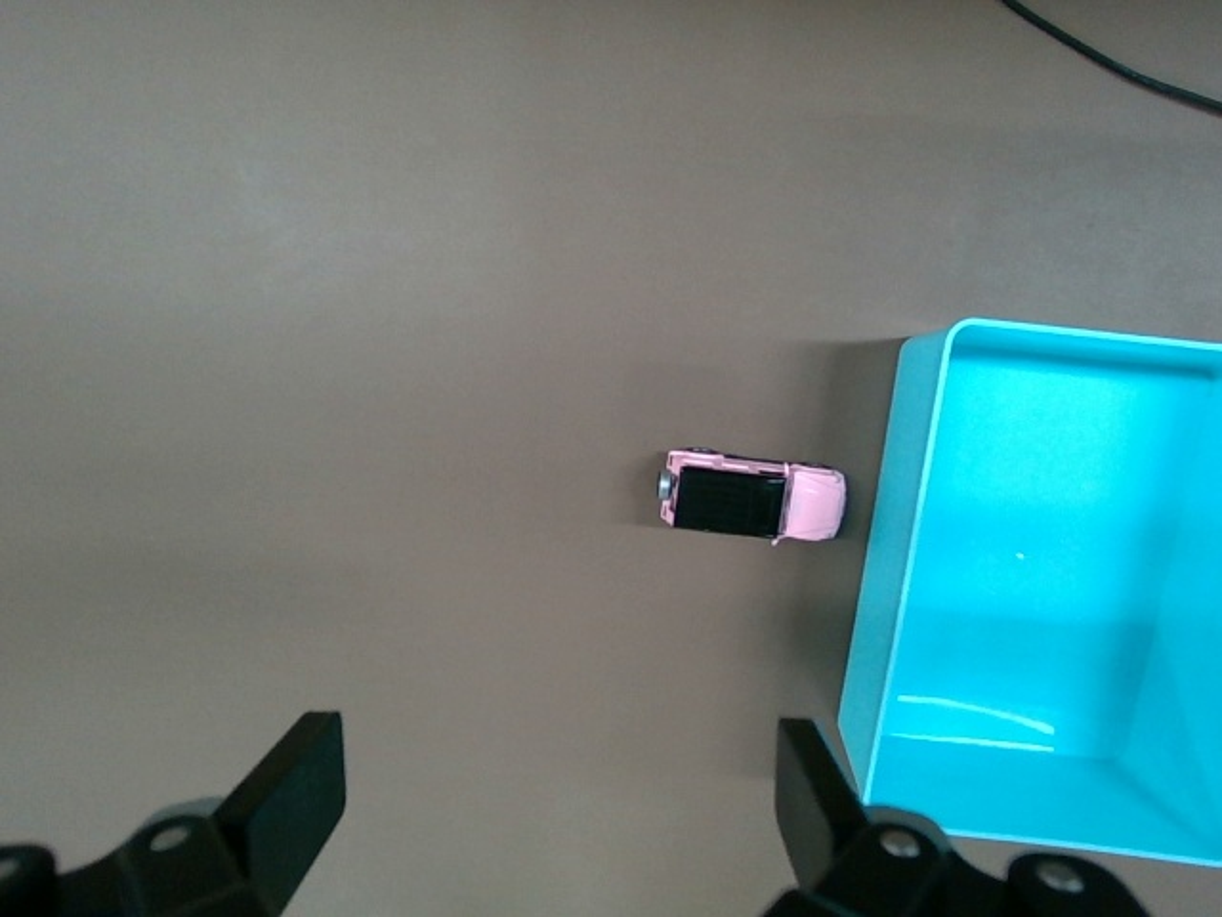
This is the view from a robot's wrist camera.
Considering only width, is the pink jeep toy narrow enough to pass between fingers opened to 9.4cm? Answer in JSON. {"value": true}
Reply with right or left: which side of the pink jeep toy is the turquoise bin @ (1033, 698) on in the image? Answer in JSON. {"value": "right"}
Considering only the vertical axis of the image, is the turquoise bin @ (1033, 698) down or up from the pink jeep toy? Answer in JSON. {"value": "down"}
